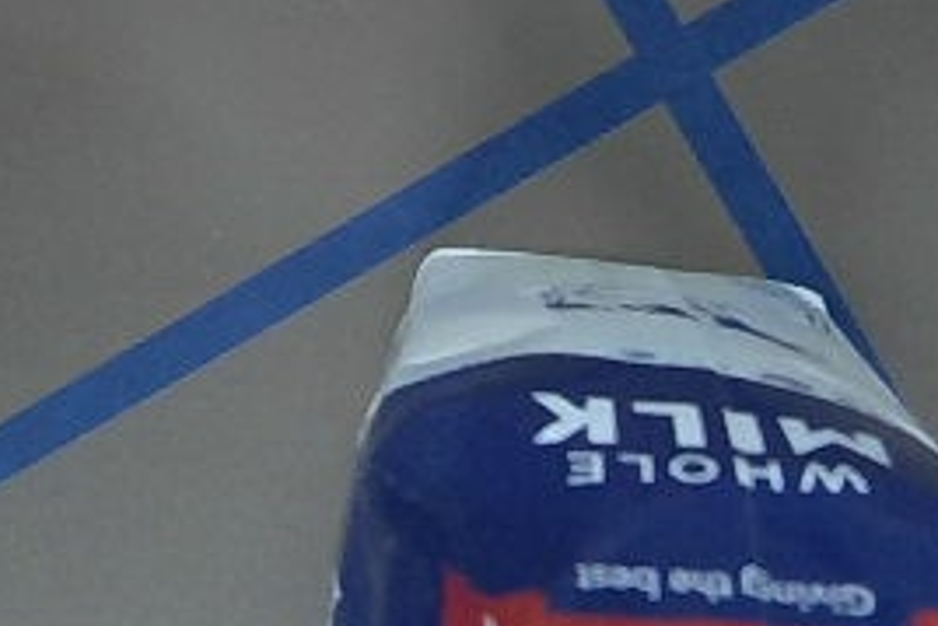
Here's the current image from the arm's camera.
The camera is 30.0 centimeters above the table.
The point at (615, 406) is 12.6 centimeters above the table.
